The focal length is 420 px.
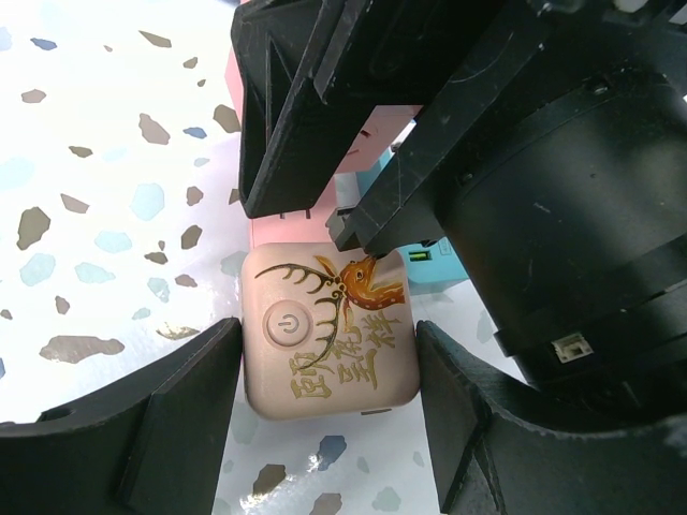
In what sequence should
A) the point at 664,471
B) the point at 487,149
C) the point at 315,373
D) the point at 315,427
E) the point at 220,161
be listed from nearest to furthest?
the point at 664,471 < the point at 487,149 < the point at 315,373 < the point at 315,427 < the point at 220,161

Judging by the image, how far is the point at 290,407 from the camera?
12.0 cm

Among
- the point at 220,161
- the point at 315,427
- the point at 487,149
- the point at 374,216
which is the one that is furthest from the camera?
the point at 220,161

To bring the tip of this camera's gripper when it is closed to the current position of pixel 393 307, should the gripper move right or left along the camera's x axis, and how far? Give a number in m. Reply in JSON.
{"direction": "right", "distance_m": 0.022}

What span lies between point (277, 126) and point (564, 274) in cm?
6.7

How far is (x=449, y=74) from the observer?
8.4 cm

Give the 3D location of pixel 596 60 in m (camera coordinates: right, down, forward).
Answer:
(0.040, -0.033, 0.068)

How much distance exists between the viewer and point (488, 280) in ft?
0.290

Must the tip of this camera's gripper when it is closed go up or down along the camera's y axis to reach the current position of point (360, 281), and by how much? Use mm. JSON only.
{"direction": "up", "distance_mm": 18}

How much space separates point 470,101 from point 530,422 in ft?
0.172

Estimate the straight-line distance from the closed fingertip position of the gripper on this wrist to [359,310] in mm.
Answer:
21

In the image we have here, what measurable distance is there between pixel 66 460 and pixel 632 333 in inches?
3.39

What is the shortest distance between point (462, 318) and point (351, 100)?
0.197 m

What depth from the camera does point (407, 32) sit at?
2.72 inches

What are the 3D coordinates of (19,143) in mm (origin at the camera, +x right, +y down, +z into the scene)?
(-156, -56, 196)

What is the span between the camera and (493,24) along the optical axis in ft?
0.207

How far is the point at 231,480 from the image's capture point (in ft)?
0.615

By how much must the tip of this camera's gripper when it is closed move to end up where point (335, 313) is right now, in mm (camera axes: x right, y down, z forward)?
(4, -8, -18)

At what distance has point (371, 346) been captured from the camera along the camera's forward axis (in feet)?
0.427

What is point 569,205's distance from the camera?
0.072 meters

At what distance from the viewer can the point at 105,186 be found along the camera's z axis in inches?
8.01

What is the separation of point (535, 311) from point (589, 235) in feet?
0.056

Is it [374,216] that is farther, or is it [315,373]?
[315,373]

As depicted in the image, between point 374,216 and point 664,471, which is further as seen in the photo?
point 374,216

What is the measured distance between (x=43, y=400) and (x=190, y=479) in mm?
115

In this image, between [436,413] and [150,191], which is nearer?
[436,413]

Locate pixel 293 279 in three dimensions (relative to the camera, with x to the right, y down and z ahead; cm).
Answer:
(-1.7, 0.6, 12.9)
